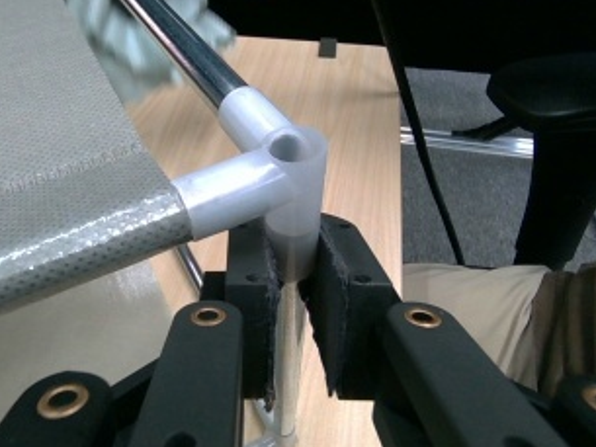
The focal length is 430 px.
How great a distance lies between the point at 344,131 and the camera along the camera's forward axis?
41.4cm

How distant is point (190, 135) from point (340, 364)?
0.356 m

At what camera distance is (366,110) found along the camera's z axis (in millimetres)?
439

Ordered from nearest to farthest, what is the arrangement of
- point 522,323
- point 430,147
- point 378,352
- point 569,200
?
point 378,352, point 522,323, point 569,200, point 430,147

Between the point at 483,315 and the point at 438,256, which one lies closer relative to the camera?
the point at 483,315

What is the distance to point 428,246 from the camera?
1160 millimetres

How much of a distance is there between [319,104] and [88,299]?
0.960ft

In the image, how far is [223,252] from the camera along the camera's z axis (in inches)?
12.21

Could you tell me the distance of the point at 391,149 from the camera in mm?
399

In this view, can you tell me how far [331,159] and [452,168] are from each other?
106.5 cm

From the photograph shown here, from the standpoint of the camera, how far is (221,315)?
70mm

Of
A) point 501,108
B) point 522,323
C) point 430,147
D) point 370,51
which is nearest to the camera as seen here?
point 522,323

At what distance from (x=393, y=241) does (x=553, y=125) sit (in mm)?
170

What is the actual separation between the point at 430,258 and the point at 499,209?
0.898 ft

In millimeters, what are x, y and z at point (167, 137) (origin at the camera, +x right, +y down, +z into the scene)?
(-126, -83, 397)

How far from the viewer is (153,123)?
41.0 centimetres

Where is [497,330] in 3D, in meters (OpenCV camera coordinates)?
(0.158, 0.086, 0.357)

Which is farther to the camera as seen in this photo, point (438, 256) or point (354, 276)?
point (438, 256)

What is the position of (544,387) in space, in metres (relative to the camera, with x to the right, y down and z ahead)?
(0.171, 0.115, 0.316)

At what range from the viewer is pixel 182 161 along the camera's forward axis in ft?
1.231

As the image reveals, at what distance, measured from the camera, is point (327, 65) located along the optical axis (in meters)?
0.496

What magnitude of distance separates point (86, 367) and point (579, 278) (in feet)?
1.212

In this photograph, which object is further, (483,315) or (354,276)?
(483,315)
